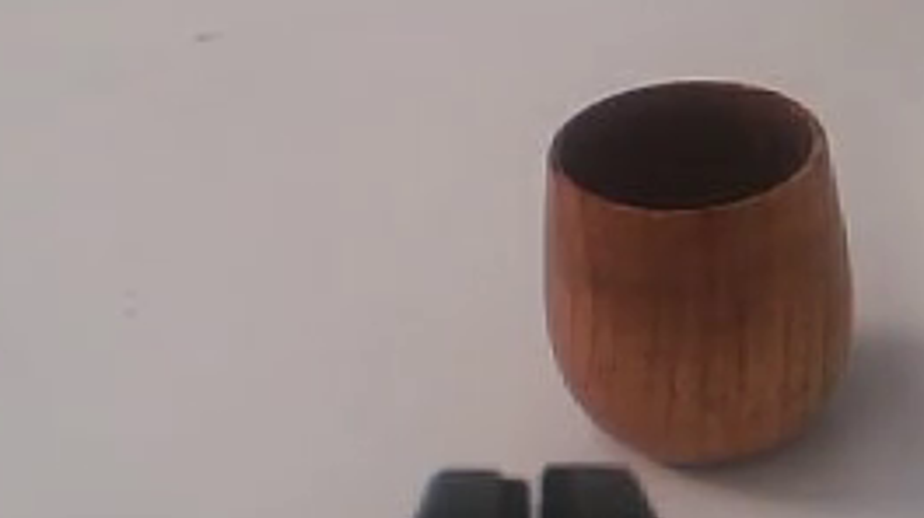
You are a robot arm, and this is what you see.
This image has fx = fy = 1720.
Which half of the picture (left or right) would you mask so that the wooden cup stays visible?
left

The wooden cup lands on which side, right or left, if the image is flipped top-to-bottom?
right

